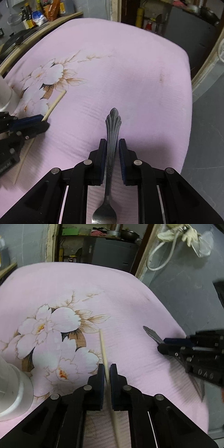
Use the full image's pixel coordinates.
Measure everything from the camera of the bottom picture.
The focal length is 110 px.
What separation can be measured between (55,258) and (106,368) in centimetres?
84.8

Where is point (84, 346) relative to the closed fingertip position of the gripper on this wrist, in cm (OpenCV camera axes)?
(-2.7, -2.7, 0.1)

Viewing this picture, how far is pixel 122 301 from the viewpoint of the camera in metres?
0.213

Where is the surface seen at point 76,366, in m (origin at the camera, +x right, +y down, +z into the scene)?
(-0.040, 0.034, 0.111)

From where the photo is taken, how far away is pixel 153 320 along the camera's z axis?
0.657ft

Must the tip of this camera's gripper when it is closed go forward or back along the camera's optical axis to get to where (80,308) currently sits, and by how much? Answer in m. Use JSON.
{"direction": "forward", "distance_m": 0.038}

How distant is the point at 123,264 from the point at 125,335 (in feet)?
3.864

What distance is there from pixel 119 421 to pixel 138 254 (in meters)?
1.042

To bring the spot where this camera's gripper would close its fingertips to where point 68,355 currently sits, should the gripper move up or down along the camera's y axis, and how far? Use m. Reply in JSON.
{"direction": "up", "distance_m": 0.018}

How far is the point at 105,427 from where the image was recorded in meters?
0.078

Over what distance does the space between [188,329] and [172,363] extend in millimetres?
622

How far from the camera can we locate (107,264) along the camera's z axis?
3.090ft

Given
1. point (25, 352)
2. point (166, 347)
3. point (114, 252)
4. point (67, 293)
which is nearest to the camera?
point (25, 352)

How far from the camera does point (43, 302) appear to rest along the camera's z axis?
0.504 feet

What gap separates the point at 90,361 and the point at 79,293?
137mm

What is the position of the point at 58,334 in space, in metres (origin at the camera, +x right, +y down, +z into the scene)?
(-0.070, -0.003, 0.127)

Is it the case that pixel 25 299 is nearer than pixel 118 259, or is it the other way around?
pixel 25 299

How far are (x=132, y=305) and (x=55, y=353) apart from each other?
17.3cm

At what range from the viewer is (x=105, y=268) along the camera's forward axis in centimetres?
31.6

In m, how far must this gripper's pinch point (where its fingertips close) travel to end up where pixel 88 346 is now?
0.035

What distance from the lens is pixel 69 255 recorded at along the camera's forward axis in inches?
48.56

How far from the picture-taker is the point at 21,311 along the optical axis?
13.0cm

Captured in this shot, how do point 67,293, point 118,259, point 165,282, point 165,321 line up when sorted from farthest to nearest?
point 118,259, point 165,282, point 165,321, point 67,293

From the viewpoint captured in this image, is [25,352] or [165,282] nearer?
[25,352]

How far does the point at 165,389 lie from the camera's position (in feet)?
0.388

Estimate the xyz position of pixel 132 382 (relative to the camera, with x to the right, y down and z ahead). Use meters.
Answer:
(0.025, 0.056, 0.117)

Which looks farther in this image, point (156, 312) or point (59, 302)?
point (156, 312)
